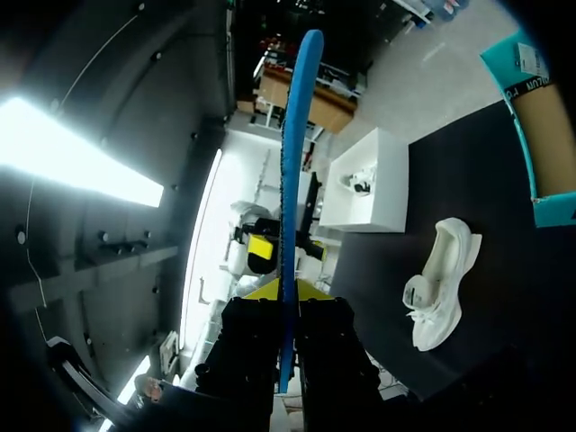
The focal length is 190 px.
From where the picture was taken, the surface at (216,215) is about 459 cm away.
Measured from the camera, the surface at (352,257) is 75 cm away.
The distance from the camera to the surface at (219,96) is 377 cm.
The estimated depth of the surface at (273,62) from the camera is 251 cm.
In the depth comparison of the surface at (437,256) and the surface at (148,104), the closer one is the surface at (437,256).
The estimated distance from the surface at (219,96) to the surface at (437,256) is 494 cm.
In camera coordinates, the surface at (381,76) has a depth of 209 cm.
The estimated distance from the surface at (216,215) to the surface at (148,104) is 311 cm.
